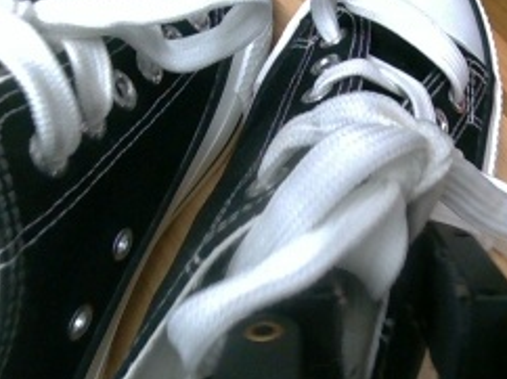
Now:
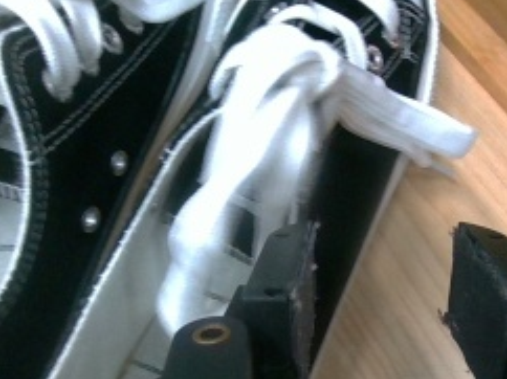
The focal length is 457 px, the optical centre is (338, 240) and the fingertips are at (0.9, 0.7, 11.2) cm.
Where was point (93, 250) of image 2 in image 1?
[80, 361]
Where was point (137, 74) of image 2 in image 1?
[151, 132]
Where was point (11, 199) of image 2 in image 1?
out of view
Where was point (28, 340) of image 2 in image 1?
out of view
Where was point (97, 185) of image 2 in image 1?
[92, 274]
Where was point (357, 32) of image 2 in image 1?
[424, 94]
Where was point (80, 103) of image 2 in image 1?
[77, 176]
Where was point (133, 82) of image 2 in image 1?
[145, 143]
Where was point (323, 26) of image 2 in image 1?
[386, 85]
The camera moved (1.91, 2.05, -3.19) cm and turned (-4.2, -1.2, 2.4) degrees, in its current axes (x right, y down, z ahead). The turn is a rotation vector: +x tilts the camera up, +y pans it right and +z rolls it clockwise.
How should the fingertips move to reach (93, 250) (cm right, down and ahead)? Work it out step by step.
In image 1: (80, 361)
Lens distortion: small
Without the rotation = (80, 361) rotated by (4.2, 1.2, -2.4) degrees = (101, 335)
Disparity in y = 335 - 250 = 85 px
Pixels from centre = 335 - 240 = 95 px
Depth = (focal length * move down - pixels from centre * move ahead) / disparity = (457 * 2.05 - 95 * (-3.19)) / 85 = (936.85 - (-303.05)) / 85 = 1239.9 / 85 = 14.6 cm
Right of the camera = (x - centre x) * depth / focal length = (93 - 338) * 14.6 / 457 = -7.8 cm
Down from the camera = (y - centre y) * depth / focal length = (250 - 240) * 14.6 / 457 = 0.3 cm
From the fingertips = (right, down, depth) - fingertips = (-7.8, 0.3, 14.6) - (0.9, 0.7, 11.2) = (-8.7, -0.4, 3.4) cm
Between the fingers? no
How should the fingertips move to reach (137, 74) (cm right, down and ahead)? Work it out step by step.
In image 1: (151, 132)
Lens distortion: small
Without the rotation = (151, 132) rotated by (4.2, 1.2, -2.4) degrees = (153, 105)
Disparity in y = 105 - 74 = 31 px
Pixels from centre = 105 - 240 = -135 px
Depth = (focal length * move down - pixels from centre * move ahead) / disparity = (457 * 2.05 - (-135) * (-3.19)) / 31 = (936.85 - 430.65) / 31 = 506.2 / 31 = 16.3 cm
Right of the camera = (x - centre x) * depth / focal length = (137 - 338) * 16.3 / 457 = -7.2 cm
Down from the camera = (y - centre y) * depth / focal length = (74 - 240) * 16.3 / 457 = -5.9 cm
From the fingertips = (right, down, depth) - fingertips = (-7.2, -5.9, 16.3) - (0.9, 0.7, 11.2) = (-8.1, -6.6, 5.1) cm
Between the fingers? no
